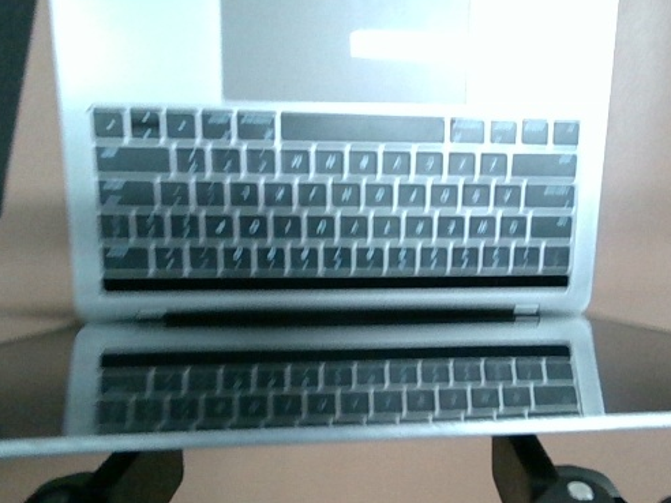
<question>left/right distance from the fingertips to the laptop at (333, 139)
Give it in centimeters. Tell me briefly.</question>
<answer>Looks like 1.1 cm left.</answer>
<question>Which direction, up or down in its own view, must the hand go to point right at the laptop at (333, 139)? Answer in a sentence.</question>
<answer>Head up to aim at the laptop at (333, 139).</answer>
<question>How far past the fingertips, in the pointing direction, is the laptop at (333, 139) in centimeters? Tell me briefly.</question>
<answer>Roughly 13.5 cm ahead of the tips.</answer>
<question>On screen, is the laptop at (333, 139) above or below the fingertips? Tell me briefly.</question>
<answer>The laptop at (333, 139) appears above the fingertips in the photo.</answer>
